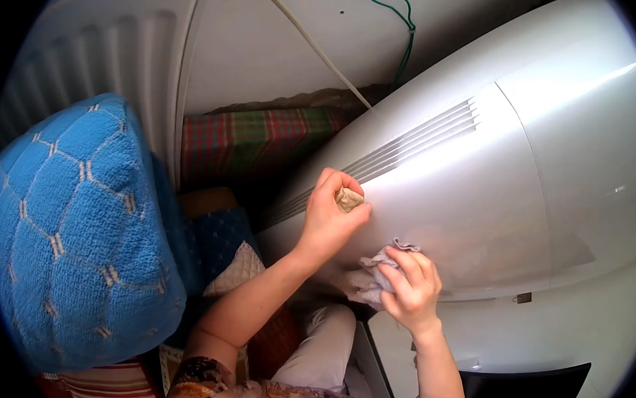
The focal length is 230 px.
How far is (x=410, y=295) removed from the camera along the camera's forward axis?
27.6 centimetres

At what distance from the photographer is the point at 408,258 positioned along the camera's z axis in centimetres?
29.3

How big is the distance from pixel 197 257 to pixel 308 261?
0.274 meters

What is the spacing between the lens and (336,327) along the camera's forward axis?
523mm

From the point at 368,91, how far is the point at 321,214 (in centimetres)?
52.4

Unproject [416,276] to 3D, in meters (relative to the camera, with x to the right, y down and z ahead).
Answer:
(0.138, 0.109, 0.283)

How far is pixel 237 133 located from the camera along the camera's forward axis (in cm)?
43.9

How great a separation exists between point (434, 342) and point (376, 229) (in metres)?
0.221

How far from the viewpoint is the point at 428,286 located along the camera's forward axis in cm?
28.2

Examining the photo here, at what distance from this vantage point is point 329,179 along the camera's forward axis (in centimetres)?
29.5

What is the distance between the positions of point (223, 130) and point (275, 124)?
128mm

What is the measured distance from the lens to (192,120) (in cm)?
37.4

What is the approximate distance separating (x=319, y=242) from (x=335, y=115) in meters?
0.458

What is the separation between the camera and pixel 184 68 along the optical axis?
0.950ft

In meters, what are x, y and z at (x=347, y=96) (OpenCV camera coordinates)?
(0.086, -0.307, 0.620)

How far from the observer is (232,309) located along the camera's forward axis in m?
0.270

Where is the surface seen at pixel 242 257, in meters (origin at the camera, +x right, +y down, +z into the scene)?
(-0.165, 0.127, 0.463)

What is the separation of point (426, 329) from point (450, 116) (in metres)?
0.315
